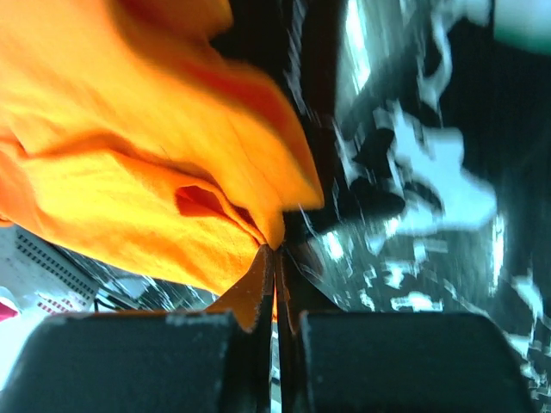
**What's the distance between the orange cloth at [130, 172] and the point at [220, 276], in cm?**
around 7.1 centimeters

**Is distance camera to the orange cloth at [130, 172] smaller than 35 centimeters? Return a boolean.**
true

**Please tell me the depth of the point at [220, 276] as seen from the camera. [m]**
around 0.179 meters

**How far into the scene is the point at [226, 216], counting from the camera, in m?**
around 0.141 meters

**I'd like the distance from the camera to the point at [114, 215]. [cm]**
around 19.0 centimeters

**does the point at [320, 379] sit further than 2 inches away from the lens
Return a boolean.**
false

